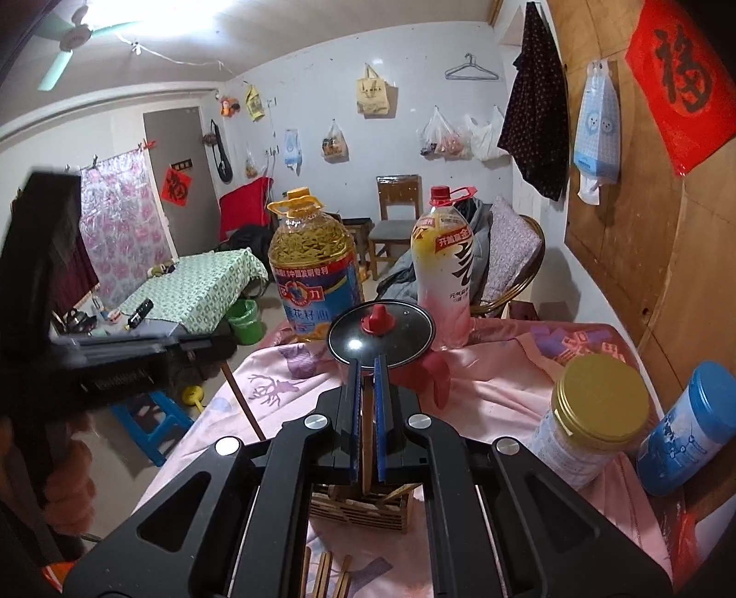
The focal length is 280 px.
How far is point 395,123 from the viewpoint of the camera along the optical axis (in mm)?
2011

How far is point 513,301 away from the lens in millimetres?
1423

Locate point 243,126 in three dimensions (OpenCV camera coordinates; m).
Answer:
(-1.284, -1.712, 2.316)

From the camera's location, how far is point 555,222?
102.9cm

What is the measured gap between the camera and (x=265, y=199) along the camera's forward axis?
8.336 ft

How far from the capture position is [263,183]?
97.83 inches

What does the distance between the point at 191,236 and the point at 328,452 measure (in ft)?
9.929

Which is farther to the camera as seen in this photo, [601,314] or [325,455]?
[601,314]

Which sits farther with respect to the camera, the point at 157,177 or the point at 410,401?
the point at 157,177

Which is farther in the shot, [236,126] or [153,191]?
[236,126]

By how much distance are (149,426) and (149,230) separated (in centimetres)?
165.5

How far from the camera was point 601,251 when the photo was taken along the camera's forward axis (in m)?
0.629

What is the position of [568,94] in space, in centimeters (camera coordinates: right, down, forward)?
(71.5, -71.4, 62.7)

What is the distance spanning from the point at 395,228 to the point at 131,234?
227.6 cm

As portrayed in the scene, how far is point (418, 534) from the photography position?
0.847 feet

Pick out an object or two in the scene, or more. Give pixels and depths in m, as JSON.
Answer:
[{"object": "wooden holder", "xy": [359, 508], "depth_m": 0.221}]

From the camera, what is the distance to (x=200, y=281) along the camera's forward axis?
162.0 centimetres

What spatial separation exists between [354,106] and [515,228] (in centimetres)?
187.2
